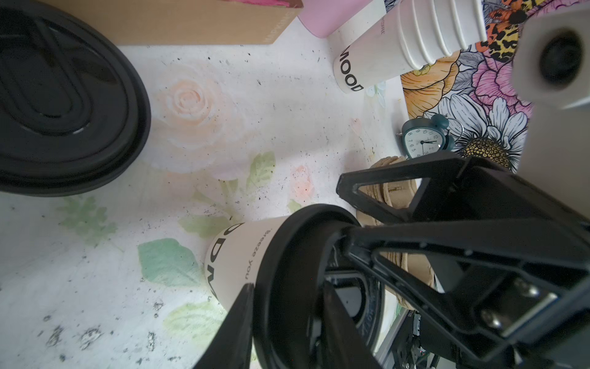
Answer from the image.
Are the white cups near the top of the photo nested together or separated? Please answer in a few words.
Nested together
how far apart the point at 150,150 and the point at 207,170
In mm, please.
Approximately 44 millimetres.
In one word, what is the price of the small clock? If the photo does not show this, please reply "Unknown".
Unknown
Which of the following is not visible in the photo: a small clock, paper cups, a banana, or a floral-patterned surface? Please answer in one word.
Banana
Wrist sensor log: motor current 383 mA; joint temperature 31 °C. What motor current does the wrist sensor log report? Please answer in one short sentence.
The reported motor current is 383 mA.
